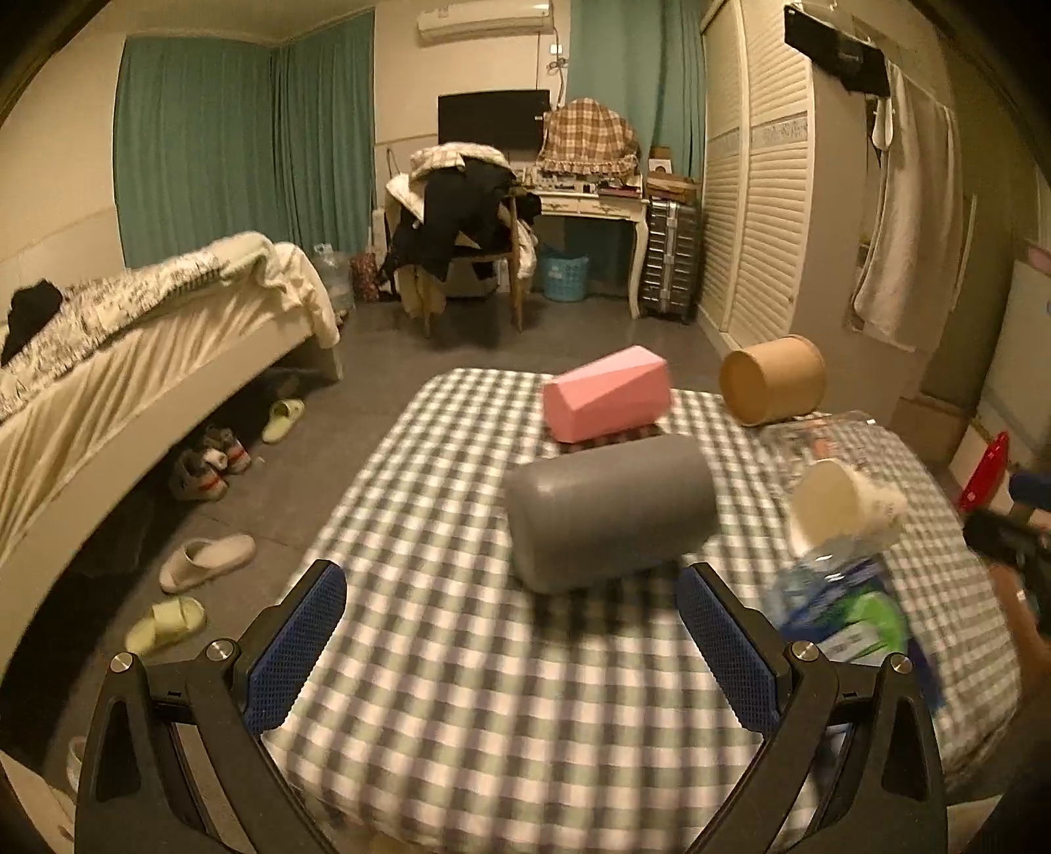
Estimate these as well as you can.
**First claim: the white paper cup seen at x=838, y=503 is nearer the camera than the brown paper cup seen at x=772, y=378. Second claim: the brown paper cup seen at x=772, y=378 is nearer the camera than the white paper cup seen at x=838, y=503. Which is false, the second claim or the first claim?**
the second claim

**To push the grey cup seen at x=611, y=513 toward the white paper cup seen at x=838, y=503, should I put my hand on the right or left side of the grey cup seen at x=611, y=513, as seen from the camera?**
left

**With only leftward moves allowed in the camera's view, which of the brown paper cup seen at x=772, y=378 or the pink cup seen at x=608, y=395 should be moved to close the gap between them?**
the brown paper cup

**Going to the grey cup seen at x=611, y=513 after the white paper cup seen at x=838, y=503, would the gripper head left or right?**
left

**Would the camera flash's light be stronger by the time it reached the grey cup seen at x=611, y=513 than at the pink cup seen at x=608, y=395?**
yes

